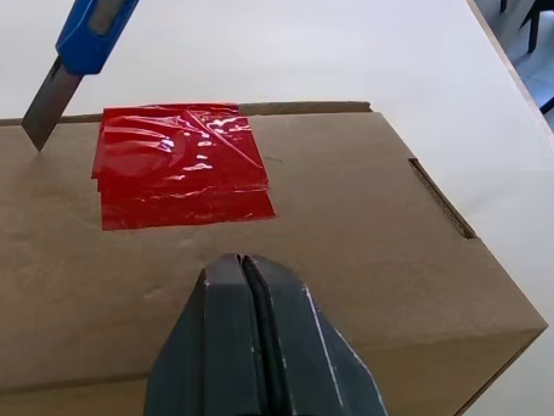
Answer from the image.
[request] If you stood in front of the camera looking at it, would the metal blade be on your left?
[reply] No
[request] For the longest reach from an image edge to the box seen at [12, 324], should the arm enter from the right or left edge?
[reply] Right
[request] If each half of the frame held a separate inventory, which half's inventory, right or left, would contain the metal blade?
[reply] Left
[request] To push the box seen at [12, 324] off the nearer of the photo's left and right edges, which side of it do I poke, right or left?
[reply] Right
